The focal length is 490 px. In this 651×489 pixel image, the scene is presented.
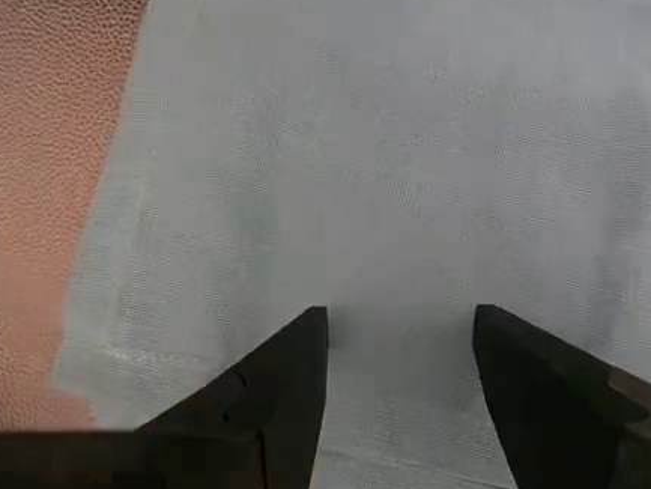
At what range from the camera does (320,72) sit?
0.402 ft

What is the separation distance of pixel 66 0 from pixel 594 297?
15.6 cm

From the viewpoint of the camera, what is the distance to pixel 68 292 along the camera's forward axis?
0.415ft

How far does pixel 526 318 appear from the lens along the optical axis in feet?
0.359

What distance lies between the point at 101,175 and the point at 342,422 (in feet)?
0.284

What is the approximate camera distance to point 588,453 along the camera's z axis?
62 millimetres

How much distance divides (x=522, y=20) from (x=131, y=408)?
13.5 centimetres

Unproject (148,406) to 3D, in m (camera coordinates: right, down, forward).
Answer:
(-0.043, 0.039, 0.120)

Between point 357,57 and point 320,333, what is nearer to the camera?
point 320,333

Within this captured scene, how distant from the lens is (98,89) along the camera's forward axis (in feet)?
0.431

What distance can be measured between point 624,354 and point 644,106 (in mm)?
58

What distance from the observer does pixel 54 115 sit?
132 millimetres

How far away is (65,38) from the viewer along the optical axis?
13.4 centimetres

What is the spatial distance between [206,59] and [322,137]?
0.123 feet

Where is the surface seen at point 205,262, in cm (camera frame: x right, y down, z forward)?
(-2.9, 0.4, 12.2)

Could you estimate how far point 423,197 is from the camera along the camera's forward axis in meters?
0.116

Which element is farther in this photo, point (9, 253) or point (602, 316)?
point (9, 253)

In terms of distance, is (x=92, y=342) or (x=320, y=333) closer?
(x=320, y=333)

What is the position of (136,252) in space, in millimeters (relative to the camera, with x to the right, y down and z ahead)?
(-47, 2, 125)

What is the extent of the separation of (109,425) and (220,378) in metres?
0.067

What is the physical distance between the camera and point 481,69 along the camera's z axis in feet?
0.383
